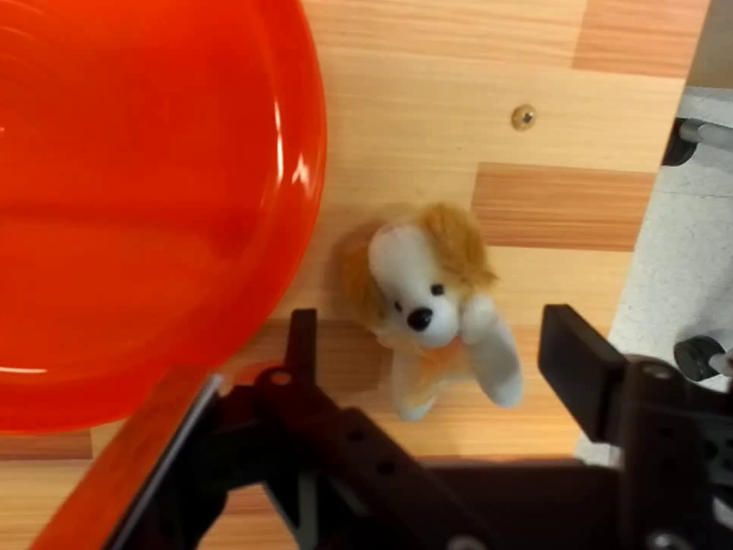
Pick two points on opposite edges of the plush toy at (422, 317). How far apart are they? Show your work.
Physical size ≈ 6.0 cm
Edge pixels: (394, 218), (442, 385)
Size in the image = √((442 − 394)² + (385 − 218)²) = 174 px
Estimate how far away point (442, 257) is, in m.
0.177
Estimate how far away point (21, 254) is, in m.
0.173
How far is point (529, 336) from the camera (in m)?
0.202
